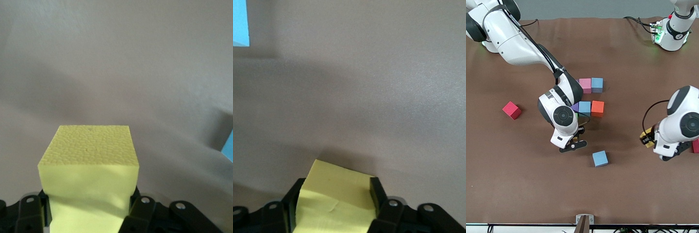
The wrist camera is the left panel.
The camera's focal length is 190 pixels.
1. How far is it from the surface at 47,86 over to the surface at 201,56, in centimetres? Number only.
22.2
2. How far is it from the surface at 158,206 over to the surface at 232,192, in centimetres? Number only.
28.8
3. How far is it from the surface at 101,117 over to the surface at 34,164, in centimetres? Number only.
14.9
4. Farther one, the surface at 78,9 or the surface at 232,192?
surface at 232,192
